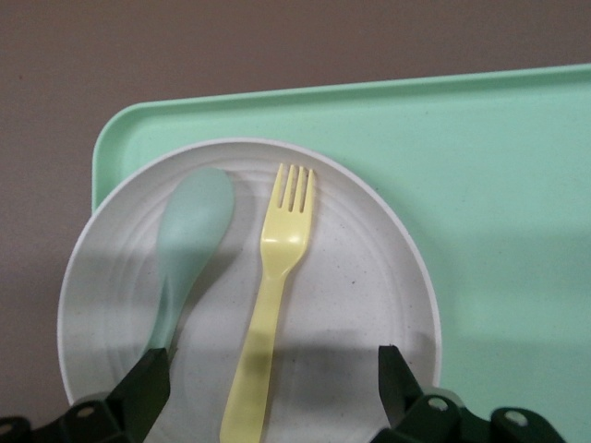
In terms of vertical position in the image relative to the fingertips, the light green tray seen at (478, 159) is further up.
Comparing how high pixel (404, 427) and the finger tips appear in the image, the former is lower.
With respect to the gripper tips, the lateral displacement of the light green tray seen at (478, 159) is 10.6 cm to the right.
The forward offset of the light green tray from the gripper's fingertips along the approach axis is 3.1 cm.
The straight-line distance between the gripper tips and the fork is 6.7 cm.
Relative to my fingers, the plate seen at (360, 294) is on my right.
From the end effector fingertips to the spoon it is 8.1 cm.
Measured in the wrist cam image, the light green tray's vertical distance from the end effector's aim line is 9.0 cm up.
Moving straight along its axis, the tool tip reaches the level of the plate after 2.7 cm.
